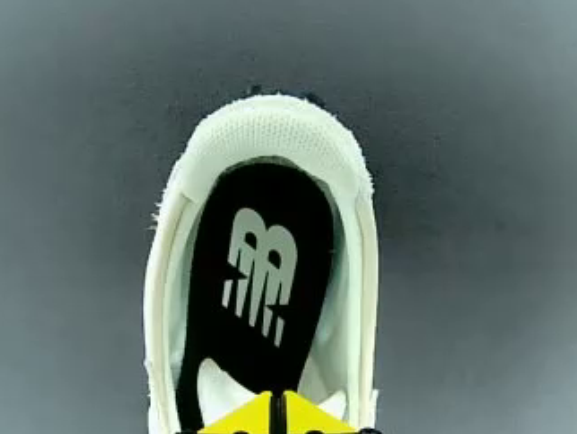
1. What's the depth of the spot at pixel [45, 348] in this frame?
19.9 cm
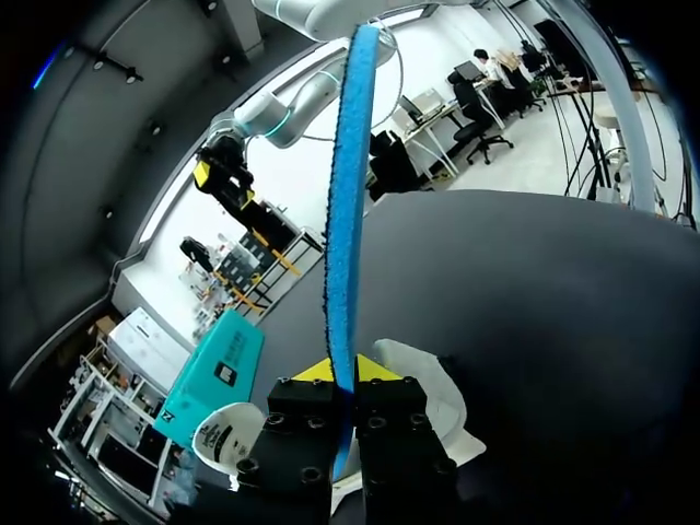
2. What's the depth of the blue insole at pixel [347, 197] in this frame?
5.7 cm
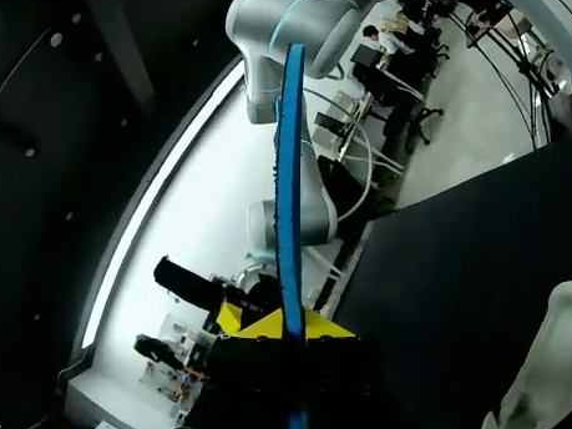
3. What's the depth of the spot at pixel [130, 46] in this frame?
171.7 cm
